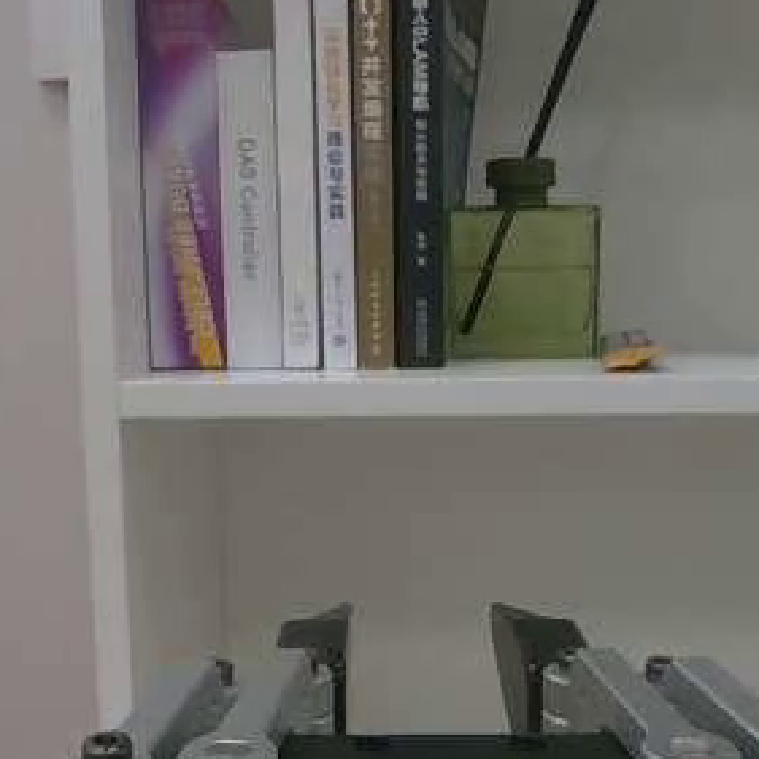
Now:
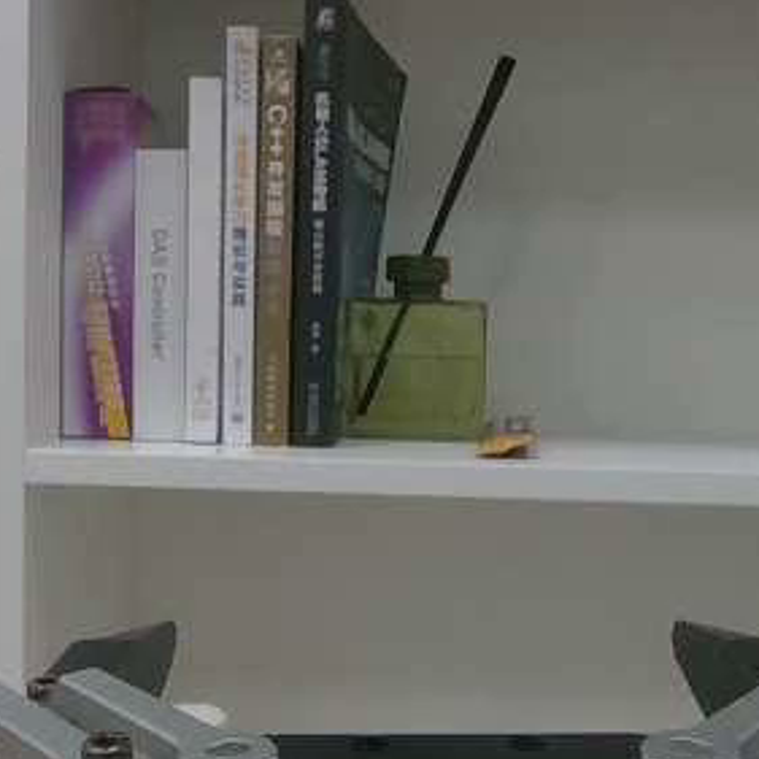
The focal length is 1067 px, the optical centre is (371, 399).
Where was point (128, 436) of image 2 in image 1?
[222, 364]
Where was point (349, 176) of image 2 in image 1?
[446, 73]
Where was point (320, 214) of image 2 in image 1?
[421, 113]
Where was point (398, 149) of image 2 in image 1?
[485, 48]
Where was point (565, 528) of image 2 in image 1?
[676, 448]
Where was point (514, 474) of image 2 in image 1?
[640, 388]
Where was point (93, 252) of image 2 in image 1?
[175, 167]
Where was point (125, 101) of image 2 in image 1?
out of view
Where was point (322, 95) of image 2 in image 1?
out of view
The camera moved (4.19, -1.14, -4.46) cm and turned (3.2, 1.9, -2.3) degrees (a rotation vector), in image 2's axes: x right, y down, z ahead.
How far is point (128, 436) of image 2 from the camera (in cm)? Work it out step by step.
Same point in image 1: (222, 364)
Lens distortion: small
Corrected for the turn = (222, 364) rotated by (-3.2, -1.9, 2.3) degrees = (186, 417)
Parallax in x = 186 − 128 = 58 px
Pixels from centre = 186 − 371 = -185 px
Depth = (focal length × move right − pixels from centre × move ahead) ÷ parallax = (1067 × 4.19 − (-185) × (-4.46)) ÷ 58 = (4470.73 − 825.1) ÷ 58 = 3645.63 ÷ 58 = 62.9 cm
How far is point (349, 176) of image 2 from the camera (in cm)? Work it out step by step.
Same point in image 1: (446, 73)
Lens distortion: small
Corrected for the turn = (446, 73) rotated by (-3.2, -1.9, 2.3) degrees = (421, 140)
Parallax in x = 421 − 349 = 72 px
Pixels from centre = 421 − 371 = 50 px
Depth = (focal length × move right − pixels from centre × move ahead) ÷ parallax = (1067 × 4.19 − 50 × (-4.46)) ÷ 72 = (4470.73 − (-223)) ÷ 72 = 4693.73 ÷ 72 = 65.2 cm
